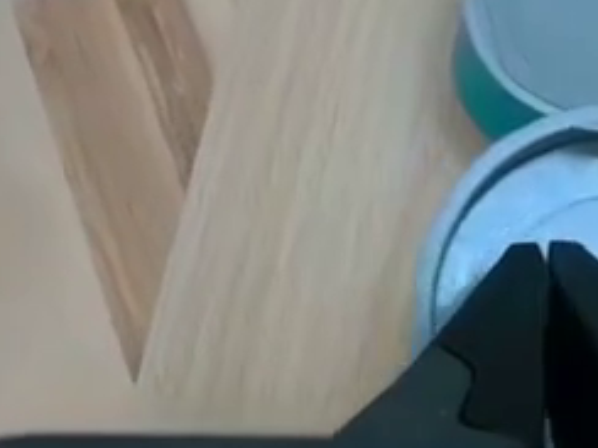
how much farther is the point at <363, 299> compared to the point at <486, 197>
0.066 m

which one closer to camera, the point at <525, 407> or the point at <263, 380>?
the point at <525, 407>

Which sits in front relative to the camera, the point at <427, 28> or the point at <91, 123>?
the point at <427, 28>

i need the depth for the point at <535, 15>
0.167 m

How much is the distance from the point at <91, 123> to the point at <363, 299>?
0.206 m

How distant is the point at <525, 407> from the point at <486, 197>?
0.047 m

Estimate how far the point at <535, 15> lies from the point at <263, 380> in the physical scene.
0.096 m

